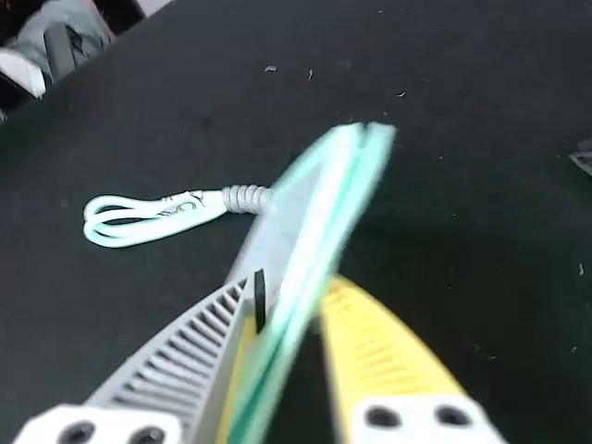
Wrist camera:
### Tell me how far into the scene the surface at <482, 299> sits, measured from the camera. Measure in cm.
22 centimeters

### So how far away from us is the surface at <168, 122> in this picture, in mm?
335 millimeters

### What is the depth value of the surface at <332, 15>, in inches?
14 inches

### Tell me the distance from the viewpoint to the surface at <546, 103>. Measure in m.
0.27 meters

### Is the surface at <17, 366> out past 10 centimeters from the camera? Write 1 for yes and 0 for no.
1

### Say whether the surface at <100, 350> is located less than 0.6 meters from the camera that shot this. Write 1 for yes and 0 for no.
1

